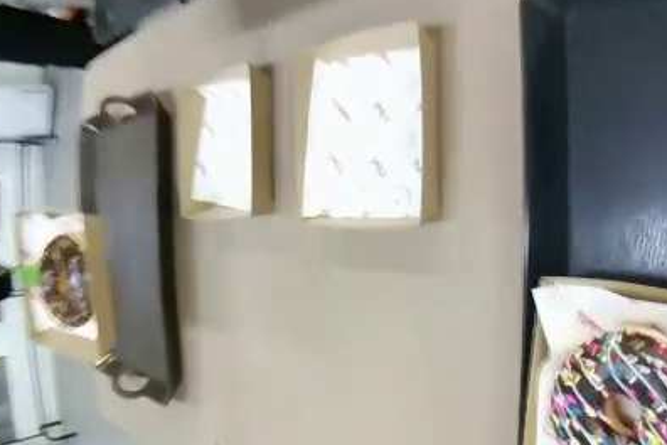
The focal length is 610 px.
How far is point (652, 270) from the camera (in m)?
0.327
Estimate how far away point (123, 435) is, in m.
3.023
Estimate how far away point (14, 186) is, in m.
3.441
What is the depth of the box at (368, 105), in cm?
47.2
